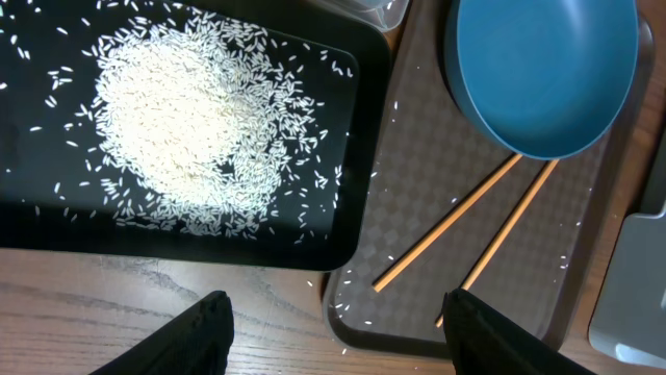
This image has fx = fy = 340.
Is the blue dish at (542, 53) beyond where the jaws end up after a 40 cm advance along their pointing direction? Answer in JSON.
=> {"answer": false}
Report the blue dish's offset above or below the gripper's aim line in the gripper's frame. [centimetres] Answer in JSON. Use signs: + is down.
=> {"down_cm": -4.5}
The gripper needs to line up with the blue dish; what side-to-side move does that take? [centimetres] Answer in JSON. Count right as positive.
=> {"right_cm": 21.0}
